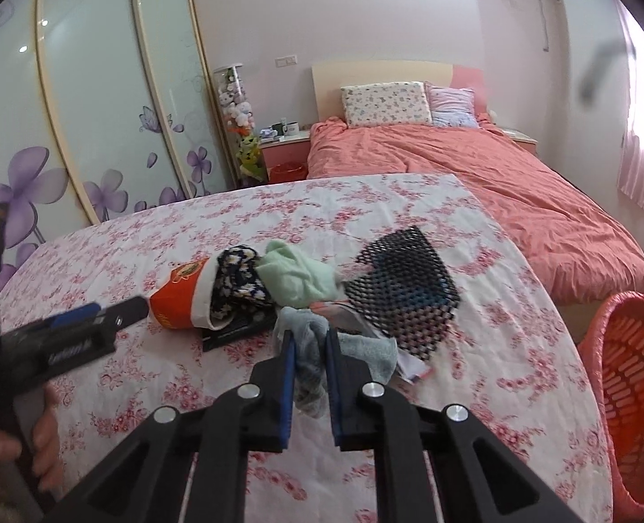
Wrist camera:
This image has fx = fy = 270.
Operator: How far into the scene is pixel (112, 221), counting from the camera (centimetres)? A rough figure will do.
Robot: 49 cm
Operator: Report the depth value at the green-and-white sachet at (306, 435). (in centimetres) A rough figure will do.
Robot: not visible
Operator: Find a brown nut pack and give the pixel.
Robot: no brown nut pack in view
